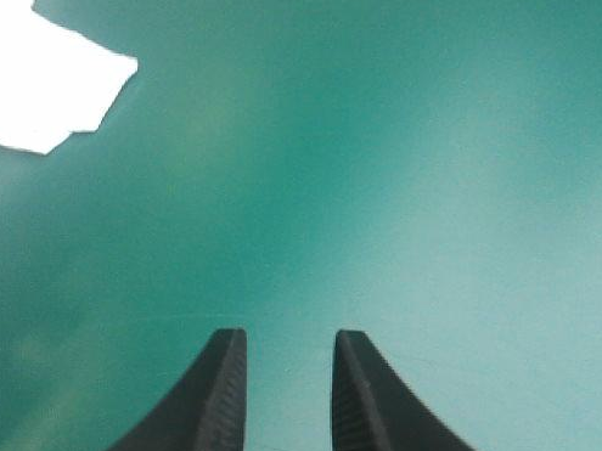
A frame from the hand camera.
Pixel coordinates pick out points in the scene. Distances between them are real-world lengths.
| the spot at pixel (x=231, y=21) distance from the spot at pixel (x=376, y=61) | 11.3 cm |
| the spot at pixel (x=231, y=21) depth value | 44.6 cm |
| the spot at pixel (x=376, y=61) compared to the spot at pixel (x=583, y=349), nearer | the spot at pixel (x=583, y=349) |
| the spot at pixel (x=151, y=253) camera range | 36.8 cm |
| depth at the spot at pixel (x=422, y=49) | 43.0 cm |
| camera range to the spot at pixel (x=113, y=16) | 45.0 cm |
